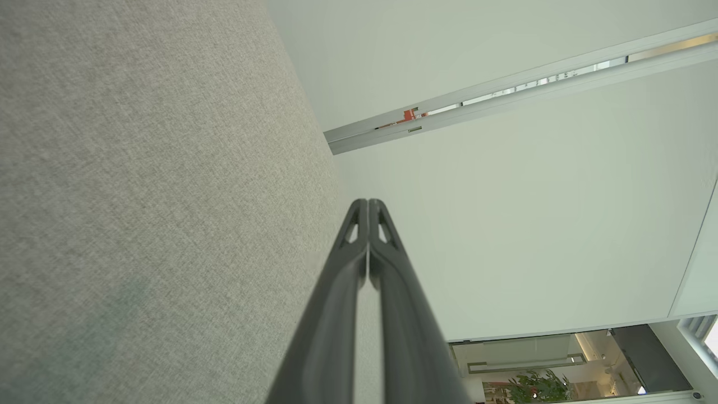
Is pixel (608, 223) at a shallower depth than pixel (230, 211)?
no
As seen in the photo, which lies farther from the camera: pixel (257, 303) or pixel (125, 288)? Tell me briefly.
Between pixel (257, 303) and pixel (125, 288), the object deeper in the scene is pixel (257, 303).
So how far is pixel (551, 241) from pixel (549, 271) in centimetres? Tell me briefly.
The actual distance between pixel (551, 241) and pixel (549, 271) is close to 13.5 cm.
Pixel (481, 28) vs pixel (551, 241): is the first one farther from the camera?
no
